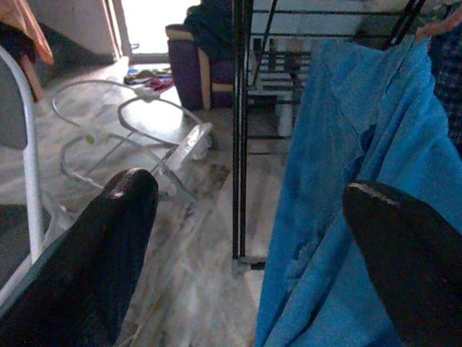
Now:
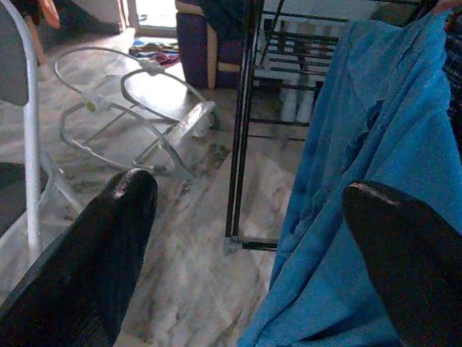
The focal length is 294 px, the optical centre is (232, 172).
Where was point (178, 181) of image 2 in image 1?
[181, 205]
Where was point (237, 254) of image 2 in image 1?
[246, 275]
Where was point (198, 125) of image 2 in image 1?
[196, 147]
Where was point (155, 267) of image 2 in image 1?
[164, 296]
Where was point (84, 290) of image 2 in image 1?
on the gripper
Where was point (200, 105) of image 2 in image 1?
[197, 127]
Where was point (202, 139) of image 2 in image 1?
[202, 161]
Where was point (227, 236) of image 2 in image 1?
[234, 257]
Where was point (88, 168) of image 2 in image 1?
[90, 199]
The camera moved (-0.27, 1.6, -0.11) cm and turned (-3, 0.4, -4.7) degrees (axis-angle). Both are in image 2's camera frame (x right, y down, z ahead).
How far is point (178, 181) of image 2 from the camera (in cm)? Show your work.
Same point in image 1: (181, 205)
Lens distortion: small
With the camera's turn undone = (181, 205) rotated by (3, -0.4, 4.7) degrees = (177, 185)
Shift in y = 185 − 181 = 4 px, too small to triangulate
Depth by eye ≈ 110.3 cm
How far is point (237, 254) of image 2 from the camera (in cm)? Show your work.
Same point in image 1: (246, 275)
Lens distortion: small
With the camera's turn undone = (246, 275) rotated by (3, -0.4, 4.7) degrees = (236, 259)
Shift in y = 259 − 254 = 5 px, too small to triangulate
Depth by eye ≈ 89.9 cm
